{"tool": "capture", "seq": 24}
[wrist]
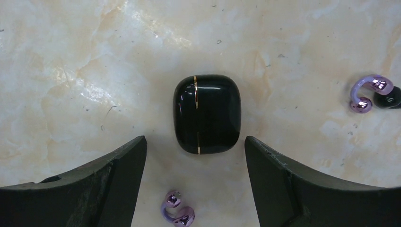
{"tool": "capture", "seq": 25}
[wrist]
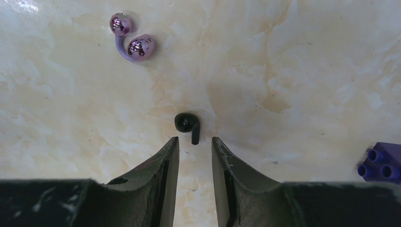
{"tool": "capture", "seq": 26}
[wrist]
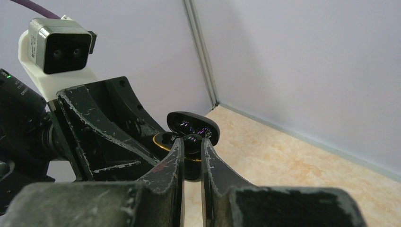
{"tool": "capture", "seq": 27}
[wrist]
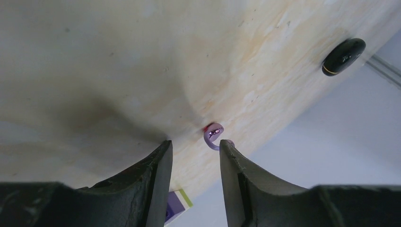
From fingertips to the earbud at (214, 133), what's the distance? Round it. 3 cm
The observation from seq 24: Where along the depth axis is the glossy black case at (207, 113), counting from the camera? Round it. 13 cm
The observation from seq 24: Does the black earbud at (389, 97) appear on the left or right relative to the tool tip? Right
